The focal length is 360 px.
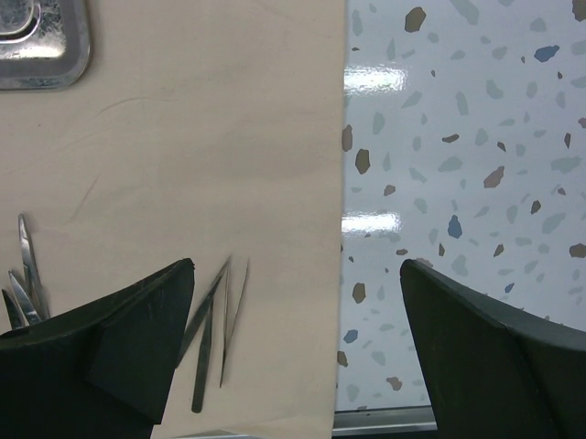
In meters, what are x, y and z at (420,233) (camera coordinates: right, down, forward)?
(0.106, 0.007, 0.316)

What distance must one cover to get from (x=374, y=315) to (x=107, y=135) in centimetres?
27.4

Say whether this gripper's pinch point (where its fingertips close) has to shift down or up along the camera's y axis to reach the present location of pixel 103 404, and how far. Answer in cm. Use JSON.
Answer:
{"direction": "down", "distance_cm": 2.3}

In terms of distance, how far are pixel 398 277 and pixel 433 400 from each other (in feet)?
0.713

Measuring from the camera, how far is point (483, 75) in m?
0.283

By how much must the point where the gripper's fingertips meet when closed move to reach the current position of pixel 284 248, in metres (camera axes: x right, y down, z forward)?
(-0.012, 0.002, 0.161)

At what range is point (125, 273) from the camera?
0.308m

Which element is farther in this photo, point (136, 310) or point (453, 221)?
point (453, 221)

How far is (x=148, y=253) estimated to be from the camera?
0.999ft

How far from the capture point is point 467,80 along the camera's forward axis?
0.930 ft

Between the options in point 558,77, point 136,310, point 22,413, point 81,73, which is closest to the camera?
point 22,413

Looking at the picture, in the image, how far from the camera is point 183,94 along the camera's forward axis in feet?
0.895

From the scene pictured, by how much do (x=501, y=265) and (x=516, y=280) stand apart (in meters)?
0.023

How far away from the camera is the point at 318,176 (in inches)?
11.63

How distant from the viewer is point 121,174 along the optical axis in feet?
0.937

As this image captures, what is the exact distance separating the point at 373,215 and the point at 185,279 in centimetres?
20.4

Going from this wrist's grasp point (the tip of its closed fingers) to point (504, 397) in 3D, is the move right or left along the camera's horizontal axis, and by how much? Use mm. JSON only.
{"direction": "right", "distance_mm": 44}

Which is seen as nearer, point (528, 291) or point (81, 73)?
point (81, 73)

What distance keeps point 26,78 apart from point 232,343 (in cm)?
26.7

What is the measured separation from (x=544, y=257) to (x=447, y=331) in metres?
0.290

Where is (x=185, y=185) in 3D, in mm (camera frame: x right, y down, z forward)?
(-93, -32, 291)

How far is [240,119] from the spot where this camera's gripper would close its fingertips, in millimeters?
171

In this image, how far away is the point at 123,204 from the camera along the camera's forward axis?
11.50 inches

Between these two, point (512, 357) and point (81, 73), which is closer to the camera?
point (512, 357)

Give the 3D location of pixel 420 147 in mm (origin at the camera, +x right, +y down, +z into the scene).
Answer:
(99, -64, 296)

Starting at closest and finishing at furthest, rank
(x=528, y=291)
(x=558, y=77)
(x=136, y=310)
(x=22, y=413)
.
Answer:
(x=22, y=413)
(x=136, y=310)
(x=558, y=77)
(x=528, y=291)

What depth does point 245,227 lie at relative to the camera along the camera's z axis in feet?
0.994
